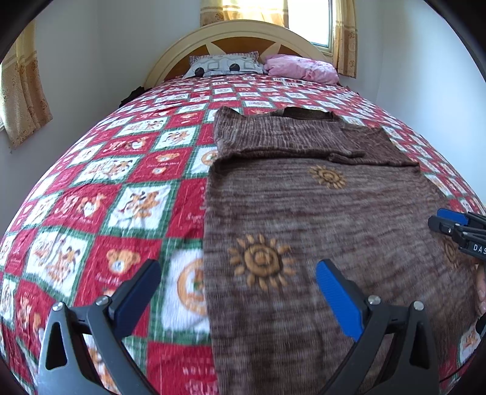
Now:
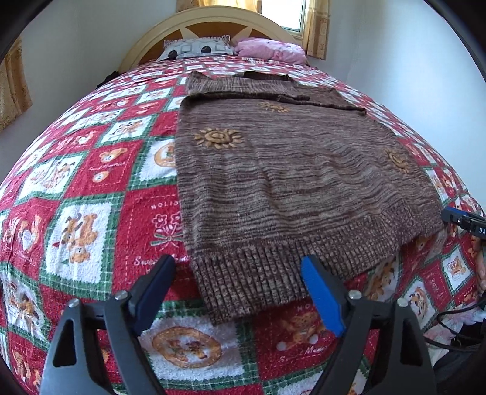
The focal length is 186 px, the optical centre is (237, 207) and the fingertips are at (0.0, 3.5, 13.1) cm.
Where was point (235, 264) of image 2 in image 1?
out of view
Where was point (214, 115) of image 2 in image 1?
[255, 201]
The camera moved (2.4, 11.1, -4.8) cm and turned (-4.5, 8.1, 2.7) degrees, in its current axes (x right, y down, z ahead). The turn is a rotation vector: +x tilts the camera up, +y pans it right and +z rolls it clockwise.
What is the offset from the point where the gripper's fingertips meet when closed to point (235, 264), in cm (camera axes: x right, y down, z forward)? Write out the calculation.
Same point in image 1: out of view, so can't triangulate
Depth by eye ≈ 11.1 cm
Right of the camera = (x - centre x) * depth / focal length = (235 - 237) * 11.1 / 186 = -0.1 cm
Down from the camera = (y - centre y) * depth / focal length = (264 - 207) * 11.1 / 186 = 3.4 cm
From the fingertips = (right, down, depth) - fingertips = (-0.1, 3.4, 11.1) - (0.0, 3.5, 13.1) = (-0.1, -0.1, -2.0) cm
Would the fingertips close on that exact spot? yes
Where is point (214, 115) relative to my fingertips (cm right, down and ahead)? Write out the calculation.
Same point in image 1: (255, 201)
Lens distortion: too large to triangulate
Depth by eye ≈ 25.0 cm
Right of the camera ≈ -3.3 cm
Down from the camera ≈ -13.5 cm
From the fingertips = (right, down, depth) - fingertips = (-3.3, -13.5, 25.0) - (0.0, 3.5, 13.1) = (-3.3, -17.0, 11.9) cm
Would the fingertips close on that exact spot? no
